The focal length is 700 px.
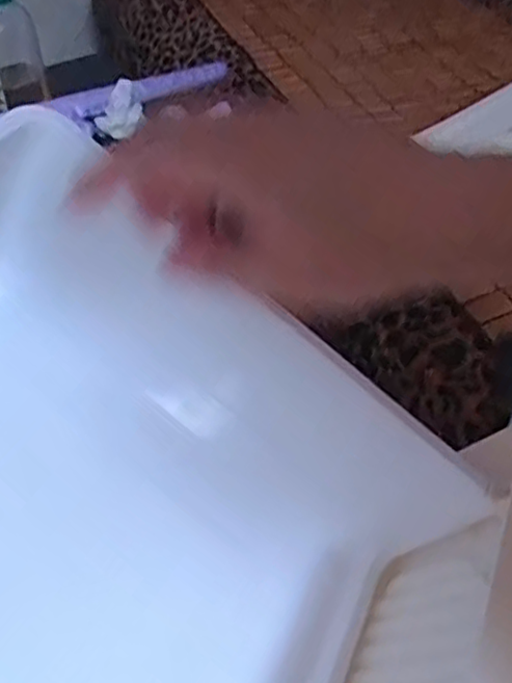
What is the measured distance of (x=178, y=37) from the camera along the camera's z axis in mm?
1212

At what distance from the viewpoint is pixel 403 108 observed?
38.37 inches

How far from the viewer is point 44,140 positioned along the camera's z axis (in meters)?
0.29

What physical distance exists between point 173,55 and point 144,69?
8.3 centimetres

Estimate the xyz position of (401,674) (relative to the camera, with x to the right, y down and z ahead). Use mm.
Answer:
(66, 149, 325)

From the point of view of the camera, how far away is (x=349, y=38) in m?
1.15

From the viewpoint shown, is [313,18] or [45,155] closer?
[45,155]

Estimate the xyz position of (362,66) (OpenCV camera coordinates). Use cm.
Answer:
(16.0, -41.1, 101.9)

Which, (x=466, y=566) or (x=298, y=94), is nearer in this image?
(x=466, y=566)

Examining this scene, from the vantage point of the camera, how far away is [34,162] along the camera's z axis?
29.7 cm

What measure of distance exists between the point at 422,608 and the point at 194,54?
3.394 feet

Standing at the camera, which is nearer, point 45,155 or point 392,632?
point 45,155

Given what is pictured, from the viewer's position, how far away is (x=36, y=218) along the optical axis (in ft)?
1.01

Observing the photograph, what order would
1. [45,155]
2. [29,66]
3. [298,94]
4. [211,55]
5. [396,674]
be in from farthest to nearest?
[211,55]
[298,94]
[29,66]
[396,674]
[45,155]

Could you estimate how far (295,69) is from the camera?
41.82 inches

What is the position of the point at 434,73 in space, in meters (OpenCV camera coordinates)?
(0.281, -0.421, 1.070)

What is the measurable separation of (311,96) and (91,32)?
94.1cm

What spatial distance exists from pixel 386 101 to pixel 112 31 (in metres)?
0.74

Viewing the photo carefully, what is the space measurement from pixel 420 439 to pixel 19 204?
0.21 metres

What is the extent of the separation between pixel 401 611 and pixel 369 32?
3.259 feet

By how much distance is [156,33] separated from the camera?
49.20 inches

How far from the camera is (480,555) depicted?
1.084 feet

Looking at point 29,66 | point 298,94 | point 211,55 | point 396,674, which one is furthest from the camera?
point 211,55
